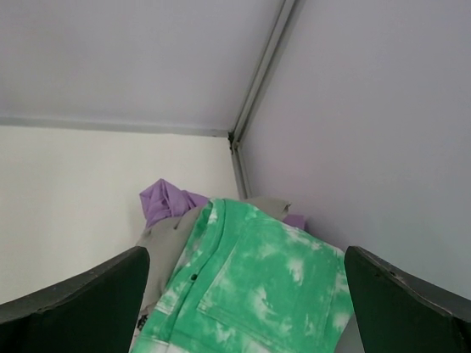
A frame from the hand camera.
Is the trousers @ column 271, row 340 at a distance of less than 50 cm from the tips of the gripper fingers?
[1] No
[2] Yes
2
